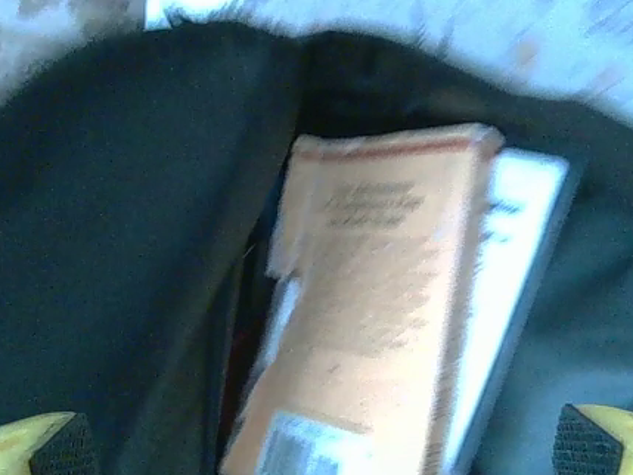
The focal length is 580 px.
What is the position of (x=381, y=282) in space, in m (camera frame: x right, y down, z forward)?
(0.030, 0.021, 0.268)

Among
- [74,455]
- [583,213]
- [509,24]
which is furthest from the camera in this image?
[509,24]

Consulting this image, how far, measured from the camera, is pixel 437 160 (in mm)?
265

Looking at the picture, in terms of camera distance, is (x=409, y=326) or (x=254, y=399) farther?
(x=254, y=399)

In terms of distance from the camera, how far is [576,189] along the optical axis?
238mm

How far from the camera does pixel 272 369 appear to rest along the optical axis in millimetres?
296

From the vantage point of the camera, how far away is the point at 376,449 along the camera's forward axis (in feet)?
0.793

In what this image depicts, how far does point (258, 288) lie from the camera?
328mm

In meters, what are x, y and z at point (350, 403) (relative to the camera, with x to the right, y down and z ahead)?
(0.015, 0.073, 0.258)

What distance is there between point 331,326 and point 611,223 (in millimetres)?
131

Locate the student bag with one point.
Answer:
(62, 248)

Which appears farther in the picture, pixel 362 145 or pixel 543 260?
pixel 362 145

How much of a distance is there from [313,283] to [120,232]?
0.336 feet

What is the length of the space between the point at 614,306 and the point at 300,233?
157 mm

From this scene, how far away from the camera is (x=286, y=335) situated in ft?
0.975

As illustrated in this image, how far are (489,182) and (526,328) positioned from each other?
0.065 metres

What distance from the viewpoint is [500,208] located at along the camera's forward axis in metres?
0.255

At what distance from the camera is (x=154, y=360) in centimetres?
23.1
